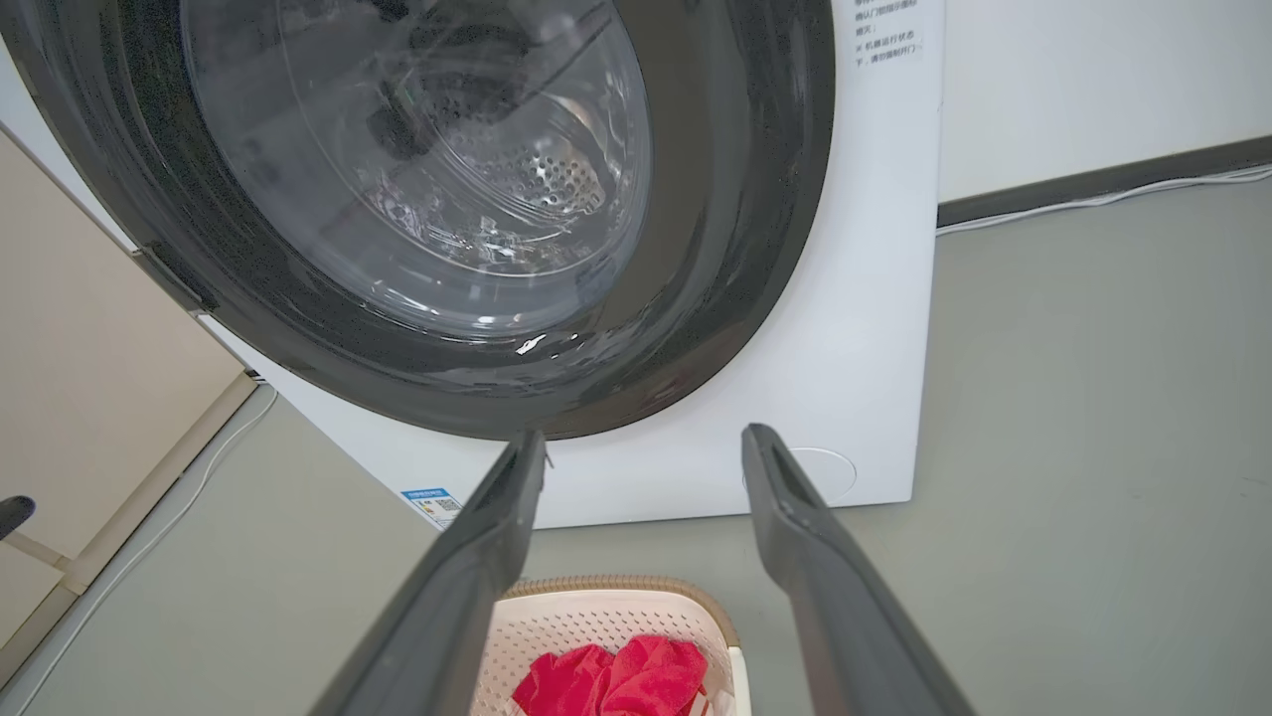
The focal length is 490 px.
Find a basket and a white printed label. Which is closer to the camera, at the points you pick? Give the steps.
Basket: pixel (558, 615), depth ≈ 47.0 cm
White printed label: pixel (894, 48), depth ≈ 24.1 cm
Compare the depths: 24.1 < 47.0
Closer to the camera: white printed label
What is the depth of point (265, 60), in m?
0.304
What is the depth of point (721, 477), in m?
0.529
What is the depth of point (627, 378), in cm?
39.3
